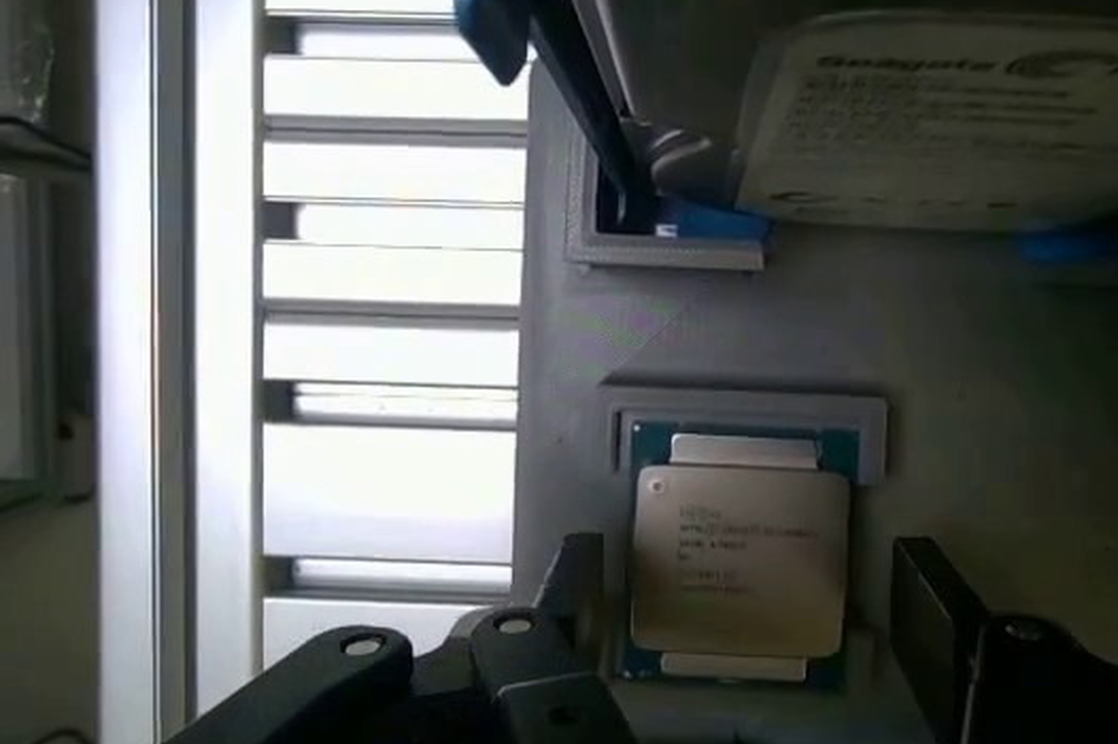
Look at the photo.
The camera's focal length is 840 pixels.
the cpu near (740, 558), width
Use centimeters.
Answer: roughly 4.3 centimeters
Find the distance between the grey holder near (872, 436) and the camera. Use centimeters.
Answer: roughly 16.4 centimeters
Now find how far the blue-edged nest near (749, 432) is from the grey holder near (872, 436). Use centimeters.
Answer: roughly 2.4 centimeters
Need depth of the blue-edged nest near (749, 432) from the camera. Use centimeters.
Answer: roughly 16.6 centimeters
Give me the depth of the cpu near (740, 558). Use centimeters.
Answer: roughly 16.2 centimeters
